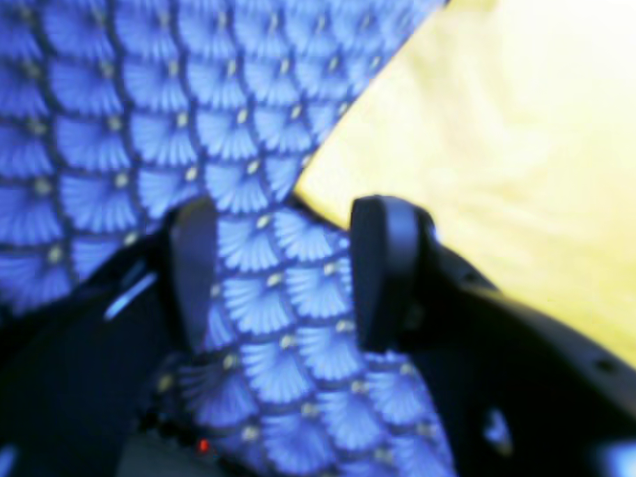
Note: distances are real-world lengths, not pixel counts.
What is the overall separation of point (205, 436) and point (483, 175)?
0.204 m

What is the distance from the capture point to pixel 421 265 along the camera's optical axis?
0.087 metres

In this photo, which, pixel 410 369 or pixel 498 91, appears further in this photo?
pixel 498 91

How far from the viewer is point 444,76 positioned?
9.57 inches

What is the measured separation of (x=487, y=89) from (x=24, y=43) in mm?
256

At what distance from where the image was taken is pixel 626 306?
24.7 cm

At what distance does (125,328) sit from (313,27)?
0.663 feet

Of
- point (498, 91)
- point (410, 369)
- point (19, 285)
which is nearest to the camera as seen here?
point (19, 285)

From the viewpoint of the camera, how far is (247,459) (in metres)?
0.150

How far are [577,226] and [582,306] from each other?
0.050 metres

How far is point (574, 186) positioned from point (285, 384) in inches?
8.88

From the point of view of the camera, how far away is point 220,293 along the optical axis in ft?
0.533

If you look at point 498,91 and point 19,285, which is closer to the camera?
point 19,285

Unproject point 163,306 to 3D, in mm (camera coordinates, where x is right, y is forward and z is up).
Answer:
(-37, 88, -16)

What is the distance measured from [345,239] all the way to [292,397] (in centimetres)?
7.9

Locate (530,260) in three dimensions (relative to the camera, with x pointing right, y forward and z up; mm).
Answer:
(123, 230, -13)

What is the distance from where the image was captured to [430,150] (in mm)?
224

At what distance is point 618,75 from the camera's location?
314mm

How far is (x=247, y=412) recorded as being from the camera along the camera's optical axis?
15.3 centimetres

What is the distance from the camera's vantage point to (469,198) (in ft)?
0.740

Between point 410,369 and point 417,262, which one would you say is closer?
point 417,262

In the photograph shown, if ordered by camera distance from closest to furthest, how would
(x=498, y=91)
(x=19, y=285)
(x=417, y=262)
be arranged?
(x=417, y=262) < (x=19, y=285) < (x=498, y=91)

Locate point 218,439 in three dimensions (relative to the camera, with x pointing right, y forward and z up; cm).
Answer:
(-4.0, 14.7, -8.0)
